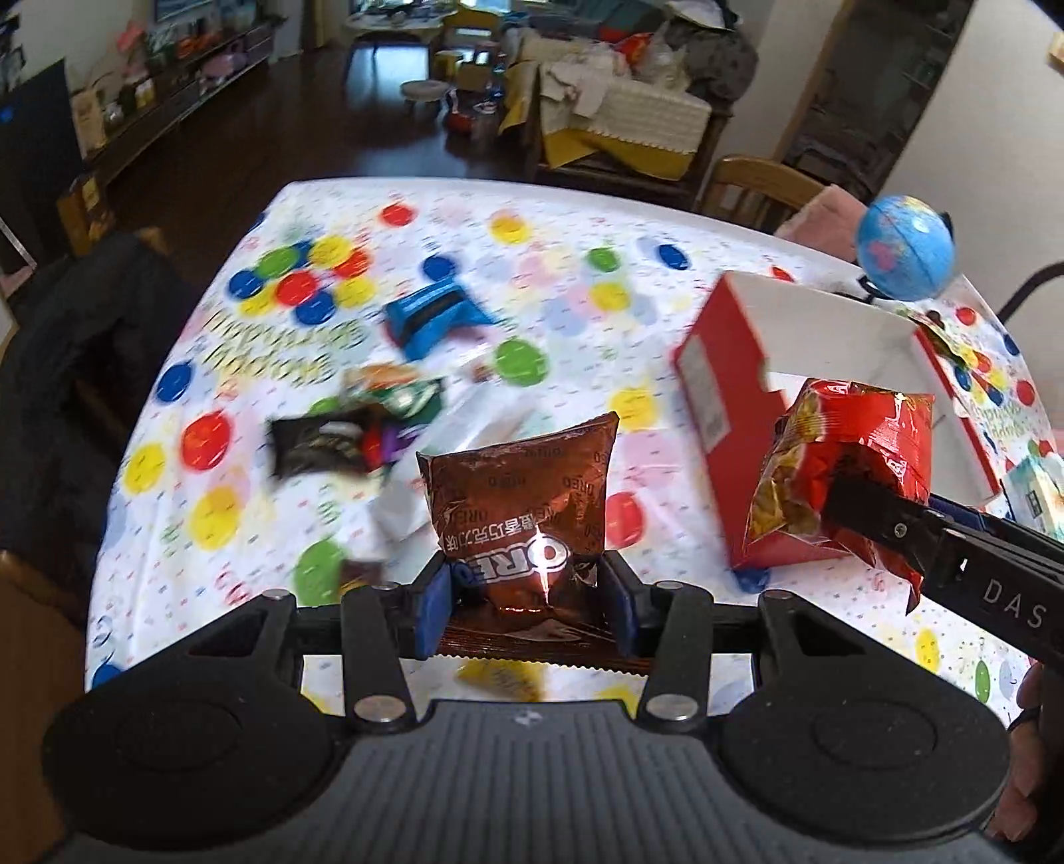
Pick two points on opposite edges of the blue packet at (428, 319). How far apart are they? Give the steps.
Actual size ≈ 7.0 cm
Edges: (393, 337), (471, 298)
Size in pixels = √((471 − 393)² + (337 − 298)²) = 87 px
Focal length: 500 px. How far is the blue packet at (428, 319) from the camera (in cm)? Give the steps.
Depth = focal length × actual size / size in pixels = 500 × 7.0 / 87 = 40.2 cm
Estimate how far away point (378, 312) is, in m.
0.41
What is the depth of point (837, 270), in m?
0.64
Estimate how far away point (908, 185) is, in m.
0.88
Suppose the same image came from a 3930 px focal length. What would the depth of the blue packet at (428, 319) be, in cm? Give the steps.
Depth = focal length × actual size / size in pixels = 3930 × 7.0 / 87 = 316.2 cm
